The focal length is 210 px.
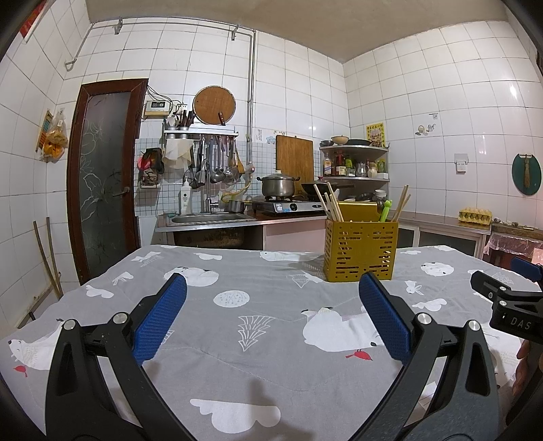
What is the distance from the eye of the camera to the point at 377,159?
2022 mm

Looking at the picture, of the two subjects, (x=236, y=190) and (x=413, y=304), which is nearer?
(x=413, y=304)

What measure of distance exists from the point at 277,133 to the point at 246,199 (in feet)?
2.290

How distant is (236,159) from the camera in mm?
1657

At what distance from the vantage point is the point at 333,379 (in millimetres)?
162

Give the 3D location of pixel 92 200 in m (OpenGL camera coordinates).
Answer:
(-1.393, 0.121, -1.188)

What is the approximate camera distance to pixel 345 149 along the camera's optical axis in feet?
6.596

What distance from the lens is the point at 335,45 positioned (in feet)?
5.981

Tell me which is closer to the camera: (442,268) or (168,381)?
(168,381)

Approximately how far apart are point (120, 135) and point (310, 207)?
5.189ft

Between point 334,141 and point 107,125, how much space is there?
210.7cm

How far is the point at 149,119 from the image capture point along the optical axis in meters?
1.317

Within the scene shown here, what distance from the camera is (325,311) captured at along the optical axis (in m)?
0.303

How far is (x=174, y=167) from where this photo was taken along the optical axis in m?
1.354

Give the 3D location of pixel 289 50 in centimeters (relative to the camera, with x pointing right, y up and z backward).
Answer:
(21.1, 188.7, -183.2)

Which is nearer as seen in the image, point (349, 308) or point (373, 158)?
point (349, 308)

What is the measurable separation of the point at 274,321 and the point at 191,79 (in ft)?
6.133

